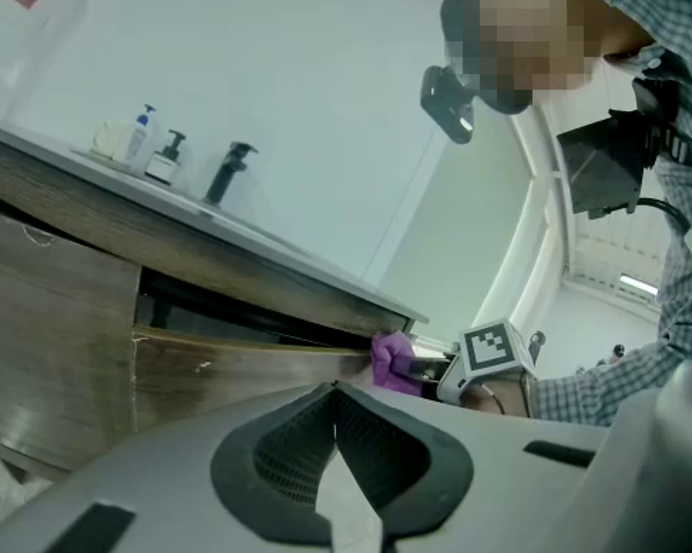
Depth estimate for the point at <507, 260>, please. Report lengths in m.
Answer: 2.097 m
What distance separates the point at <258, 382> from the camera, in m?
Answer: 0.231 m
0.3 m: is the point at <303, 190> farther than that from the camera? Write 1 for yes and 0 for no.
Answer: 1
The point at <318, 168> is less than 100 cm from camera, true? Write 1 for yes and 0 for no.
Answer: 1
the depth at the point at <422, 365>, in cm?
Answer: 29.2 cm
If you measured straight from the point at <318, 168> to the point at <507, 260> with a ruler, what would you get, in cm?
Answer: 235.4 cm
